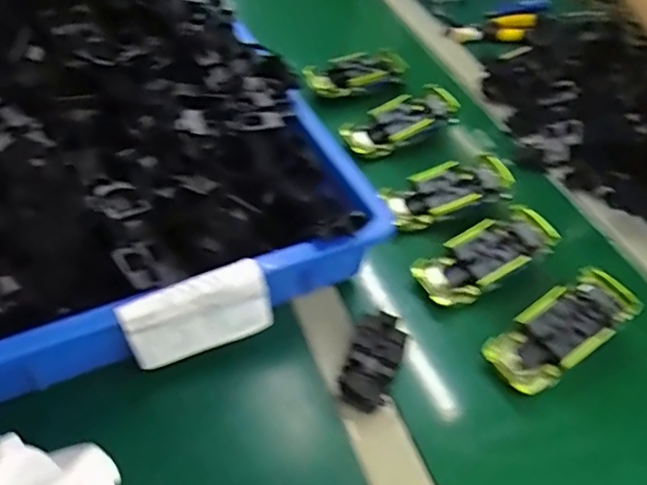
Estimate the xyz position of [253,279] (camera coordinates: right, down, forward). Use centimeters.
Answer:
(-5.2, 2.7, 41.1)

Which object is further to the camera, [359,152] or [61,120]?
[359,152]

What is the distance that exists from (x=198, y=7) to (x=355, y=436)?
1.329ft

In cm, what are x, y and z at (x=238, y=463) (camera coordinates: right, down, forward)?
(-11.0, 28.5, 71.7)

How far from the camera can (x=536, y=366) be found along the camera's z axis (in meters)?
0.46

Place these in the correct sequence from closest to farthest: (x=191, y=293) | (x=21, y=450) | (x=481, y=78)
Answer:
1. (x=21, y=450)
2. (x=191, y=293)
3. (x=481, y=78)

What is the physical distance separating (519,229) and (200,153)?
30.2 centimetres

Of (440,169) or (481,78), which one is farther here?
(481,78)

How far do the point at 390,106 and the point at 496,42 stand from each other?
0.28 meters

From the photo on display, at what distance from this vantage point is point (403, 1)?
0.94 meters

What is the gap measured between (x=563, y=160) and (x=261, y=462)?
20.78 inches

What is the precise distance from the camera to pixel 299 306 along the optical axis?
19.13 inches

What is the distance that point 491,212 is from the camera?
562mm

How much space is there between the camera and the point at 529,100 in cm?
68.8

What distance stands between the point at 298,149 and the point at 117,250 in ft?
0.60

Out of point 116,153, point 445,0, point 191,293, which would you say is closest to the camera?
point 191,293

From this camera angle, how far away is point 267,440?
2.373ft

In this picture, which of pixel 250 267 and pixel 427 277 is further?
pixel 427 277

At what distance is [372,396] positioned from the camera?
1.387 ft

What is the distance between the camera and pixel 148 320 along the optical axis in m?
0.38

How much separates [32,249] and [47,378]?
9.5cm

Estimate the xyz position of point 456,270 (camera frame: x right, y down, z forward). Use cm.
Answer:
(12.4, 2.6, 51.9)

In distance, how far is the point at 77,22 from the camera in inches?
19.65
